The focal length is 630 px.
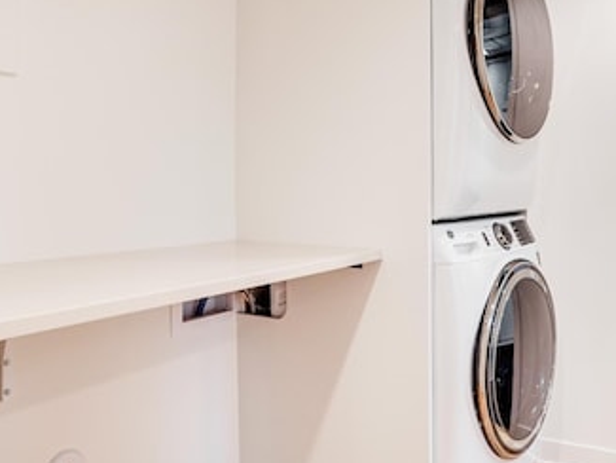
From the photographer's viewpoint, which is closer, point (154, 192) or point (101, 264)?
point (101, 264)

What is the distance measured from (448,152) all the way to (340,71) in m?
0.42

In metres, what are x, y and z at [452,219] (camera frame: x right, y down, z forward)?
(0.42, -0.04, 1.81)

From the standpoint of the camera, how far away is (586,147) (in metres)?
2.21

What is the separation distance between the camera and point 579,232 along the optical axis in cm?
226

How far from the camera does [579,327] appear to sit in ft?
7.53

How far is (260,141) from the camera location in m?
2.08

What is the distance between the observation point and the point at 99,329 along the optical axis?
5.91 feet

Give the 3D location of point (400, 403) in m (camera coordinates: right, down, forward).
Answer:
(0.27, 0.48, 1.78)

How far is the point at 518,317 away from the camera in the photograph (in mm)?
2068

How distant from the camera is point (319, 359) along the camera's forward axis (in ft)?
6.42

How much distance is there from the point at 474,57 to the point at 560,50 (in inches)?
30.2

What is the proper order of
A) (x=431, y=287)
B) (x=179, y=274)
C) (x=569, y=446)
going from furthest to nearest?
(x=569, y=446) → (x=431, y=287) → (x=179, y=274)

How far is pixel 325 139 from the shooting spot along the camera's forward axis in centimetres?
191

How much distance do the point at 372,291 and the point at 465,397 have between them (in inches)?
15.7

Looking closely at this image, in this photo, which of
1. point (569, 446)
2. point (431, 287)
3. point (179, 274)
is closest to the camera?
point (179, 274)

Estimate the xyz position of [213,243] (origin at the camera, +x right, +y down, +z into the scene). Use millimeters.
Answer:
(-286, 34, 2084)

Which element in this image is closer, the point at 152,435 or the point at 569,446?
the point at 152,435

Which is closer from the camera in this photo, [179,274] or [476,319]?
[179,274]

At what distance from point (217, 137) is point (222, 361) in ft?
2.36

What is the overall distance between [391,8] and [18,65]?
0.95m

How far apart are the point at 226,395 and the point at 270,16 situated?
1228 mm

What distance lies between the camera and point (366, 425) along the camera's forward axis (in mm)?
1858
